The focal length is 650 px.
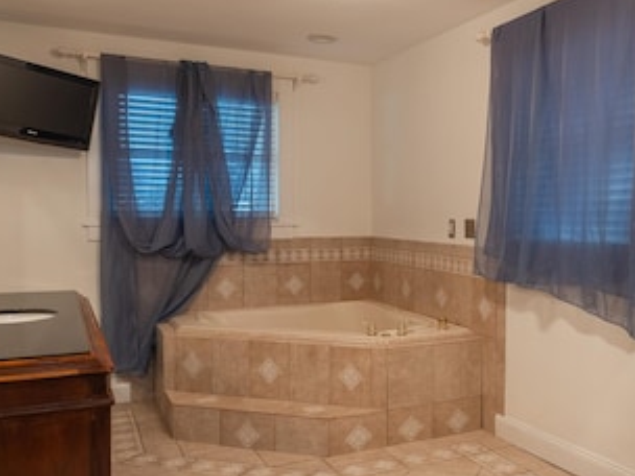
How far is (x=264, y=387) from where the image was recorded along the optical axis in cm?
357

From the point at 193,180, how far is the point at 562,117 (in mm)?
2433

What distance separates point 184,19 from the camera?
3931mm

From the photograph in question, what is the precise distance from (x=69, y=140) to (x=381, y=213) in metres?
2.03

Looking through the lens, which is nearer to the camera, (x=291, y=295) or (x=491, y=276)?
(x=491, y=276)

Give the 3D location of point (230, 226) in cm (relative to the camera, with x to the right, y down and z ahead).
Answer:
(-53, -8, 440)

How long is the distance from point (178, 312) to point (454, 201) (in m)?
1.90

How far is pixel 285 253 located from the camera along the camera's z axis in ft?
15.4

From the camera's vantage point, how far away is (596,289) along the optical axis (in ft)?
8.31

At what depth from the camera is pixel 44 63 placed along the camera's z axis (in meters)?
4.25

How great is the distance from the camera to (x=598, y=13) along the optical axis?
2505 mm

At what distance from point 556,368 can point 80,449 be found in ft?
7.04

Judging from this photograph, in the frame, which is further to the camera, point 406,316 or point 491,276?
point 406,316

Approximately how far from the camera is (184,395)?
3.68 metres

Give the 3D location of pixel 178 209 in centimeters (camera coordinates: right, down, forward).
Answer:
(-83, -18, 430)

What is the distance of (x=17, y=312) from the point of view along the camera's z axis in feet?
8.11

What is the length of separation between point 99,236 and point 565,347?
291 cm

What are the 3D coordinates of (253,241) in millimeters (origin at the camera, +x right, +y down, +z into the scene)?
(-394, 20, 4475)

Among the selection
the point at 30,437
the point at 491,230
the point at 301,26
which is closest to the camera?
the point at 30,437

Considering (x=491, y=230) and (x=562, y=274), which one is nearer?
(x=562, y=274)

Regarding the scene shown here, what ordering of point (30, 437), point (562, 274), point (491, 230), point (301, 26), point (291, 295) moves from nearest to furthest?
point (30, 437), point (562, 274), point (491, 230), point (301, 26), point (291, 295)

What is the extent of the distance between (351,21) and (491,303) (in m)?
1.82

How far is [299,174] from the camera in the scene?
15.6 ft
